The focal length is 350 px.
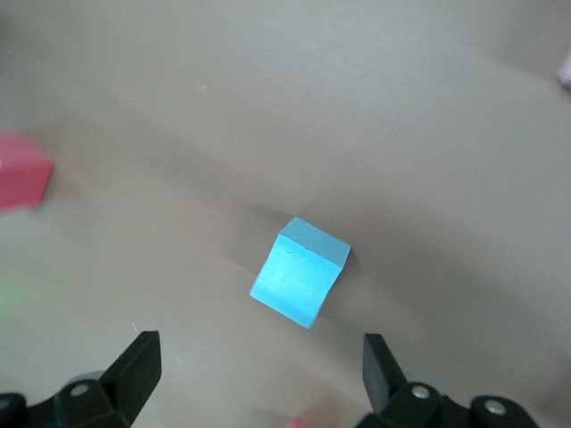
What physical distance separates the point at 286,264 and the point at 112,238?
23.2 cm

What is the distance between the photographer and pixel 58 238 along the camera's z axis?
417 millimetres

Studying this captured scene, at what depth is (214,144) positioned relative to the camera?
1.104 feet

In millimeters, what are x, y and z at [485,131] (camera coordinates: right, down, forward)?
(158, -67, 273)

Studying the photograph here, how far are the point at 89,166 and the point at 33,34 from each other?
0.148 m

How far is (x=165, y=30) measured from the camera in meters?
0.325

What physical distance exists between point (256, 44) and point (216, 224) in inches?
6.89

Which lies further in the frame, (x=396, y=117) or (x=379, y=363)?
(x=396, y=117)

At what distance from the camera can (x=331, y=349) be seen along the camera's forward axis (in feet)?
1.149

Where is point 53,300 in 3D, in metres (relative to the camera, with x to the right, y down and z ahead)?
(-0.302, 0.111, 0.441)

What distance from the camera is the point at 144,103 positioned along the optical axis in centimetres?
34.7

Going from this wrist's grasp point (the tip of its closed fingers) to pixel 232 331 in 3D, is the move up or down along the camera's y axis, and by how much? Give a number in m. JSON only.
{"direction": "down", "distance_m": 0.067}

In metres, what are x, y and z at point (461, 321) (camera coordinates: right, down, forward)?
(0.157, 0.096, 0.309)

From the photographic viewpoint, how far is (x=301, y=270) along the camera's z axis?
0.276 metres

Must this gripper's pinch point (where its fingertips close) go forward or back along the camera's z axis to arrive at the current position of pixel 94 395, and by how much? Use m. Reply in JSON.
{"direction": "back", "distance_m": 0.059}

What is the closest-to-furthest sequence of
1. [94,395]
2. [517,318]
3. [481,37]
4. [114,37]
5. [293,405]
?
[94,395] → [481,37] → [517,318] → [114,37] → [293,405]

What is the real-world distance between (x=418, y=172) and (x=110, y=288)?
367mm

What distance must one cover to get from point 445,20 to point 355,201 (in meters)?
0.158

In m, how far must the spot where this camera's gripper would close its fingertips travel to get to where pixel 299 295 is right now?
0.118

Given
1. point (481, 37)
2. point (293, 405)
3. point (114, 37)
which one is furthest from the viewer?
point (293, 405)

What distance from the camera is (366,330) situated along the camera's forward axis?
33.6cm

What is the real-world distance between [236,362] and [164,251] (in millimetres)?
148

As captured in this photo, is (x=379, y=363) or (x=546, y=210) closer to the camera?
(x=379, y=363)

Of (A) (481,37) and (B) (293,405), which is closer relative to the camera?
(A) (481,37)

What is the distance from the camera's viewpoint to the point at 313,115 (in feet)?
1.004

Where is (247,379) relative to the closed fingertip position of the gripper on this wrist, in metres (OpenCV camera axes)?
(-0.034, 0.125, 0.223)

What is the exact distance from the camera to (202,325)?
0.387 meters
